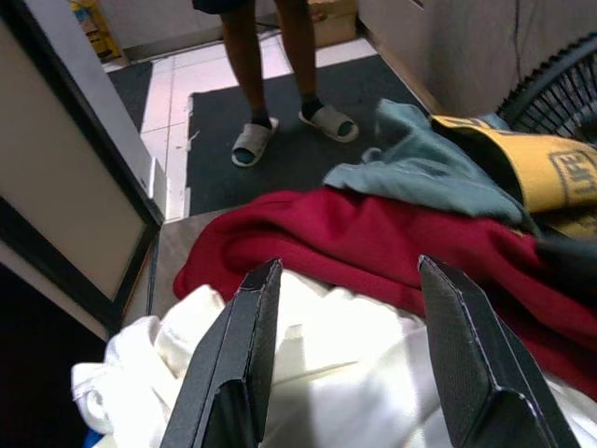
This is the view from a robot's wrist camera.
Can you tell how far the spot at 103,218 is from the camera? In cm, please. No need to be exact. 89
In terms of distance to the camera, which is greater: the white cloth seen at 354,372 or the spot at 119,380? spot at 119,380
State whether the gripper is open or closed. The gripper is open, with a wide gap between its two black fingers.
Looking at this photo, would you say the spot at 177,217 is nearer to the camera than the spot at 524,328? no
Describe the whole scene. Two black gripper fingers reach over a pile of fabric that includes white, dark red and grey-green pieces, with a yellow item bearing dark lettering at the right. Behind the pile, a person's lower legs are visible, in dark socks and light slide sandals, standing on a dark mat over a pale tiled floor. A framed panel is on the left and part of a dark fan-like grille is on the right.
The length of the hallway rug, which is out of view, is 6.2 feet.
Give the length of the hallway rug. 6.2 feet
depth of the red cloth seen at 374,247
In cm, please. No need to be exact. 15
